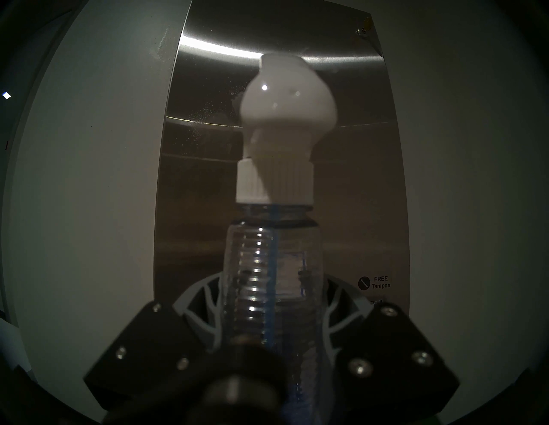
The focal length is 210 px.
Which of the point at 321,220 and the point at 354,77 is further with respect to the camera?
the point at 354,77

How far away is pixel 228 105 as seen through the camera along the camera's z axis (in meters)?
0.234

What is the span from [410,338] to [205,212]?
201 mm

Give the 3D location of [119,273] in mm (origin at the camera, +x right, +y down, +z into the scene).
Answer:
(-162, 63, 199)

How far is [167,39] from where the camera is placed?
23.2 cm

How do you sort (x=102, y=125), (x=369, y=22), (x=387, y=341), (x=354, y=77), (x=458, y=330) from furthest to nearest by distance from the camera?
(x=458, y=330)
(x=369, y=22)
(x=354, y=77)
(x=102, y=125)
(x=387, y=341)

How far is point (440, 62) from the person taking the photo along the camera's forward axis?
1.299 feet

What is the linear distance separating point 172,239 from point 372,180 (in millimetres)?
242

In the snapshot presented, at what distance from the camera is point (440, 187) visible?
344 millimetres

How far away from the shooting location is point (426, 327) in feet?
1.016

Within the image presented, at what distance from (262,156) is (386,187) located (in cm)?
22.6

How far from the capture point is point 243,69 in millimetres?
242

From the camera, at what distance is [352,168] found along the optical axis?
0.824 feet

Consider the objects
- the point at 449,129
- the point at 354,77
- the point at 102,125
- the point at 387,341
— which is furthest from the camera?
the point at 449,129

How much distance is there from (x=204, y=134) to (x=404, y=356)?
9.72 inches

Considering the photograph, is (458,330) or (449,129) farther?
(449,129)

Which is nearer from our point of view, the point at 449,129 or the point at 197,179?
the point at 197,179

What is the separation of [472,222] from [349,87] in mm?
359

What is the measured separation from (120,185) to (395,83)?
1.562ft

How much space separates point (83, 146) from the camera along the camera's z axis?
0.204 m

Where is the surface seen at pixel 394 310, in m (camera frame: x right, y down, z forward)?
(0.047, 0.038, 0.075)

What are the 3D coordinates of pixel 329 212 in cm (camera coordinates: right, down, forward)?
(6.4, -0.1, 24.1)

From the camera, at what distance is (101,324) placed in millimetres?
189
